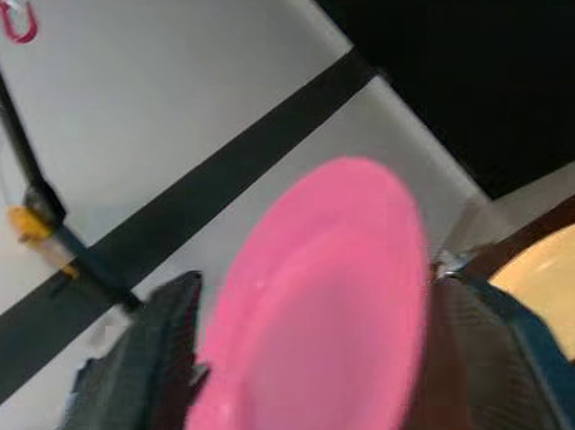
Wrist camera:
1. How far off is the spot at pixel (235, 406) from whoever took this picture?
The z-distance from the camera to the spot at pixel (235, 406) is 0.297 m.
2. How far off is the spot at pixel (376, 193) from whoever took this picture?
The z-distance from the camera to the spot at pixel (376, 193) is 0.253 m.
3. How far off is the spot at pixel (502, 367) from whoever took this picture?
The z-distance from the camera to the spot at pixel (502, 367) is 0.083 m.
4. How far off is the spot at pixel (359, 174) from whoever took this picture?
The z-distance from the camera to the spot at pixel (359, 174) is 0.272 m.
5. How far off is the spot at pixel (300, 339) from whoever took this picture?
The z-distance from the camera to the spot at pixel (300, 339) is 0.282 m.
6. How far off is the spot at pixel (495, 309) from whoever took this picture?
The z-distance from the camera to the spot at pixel (495, 309) is 0.088 m.
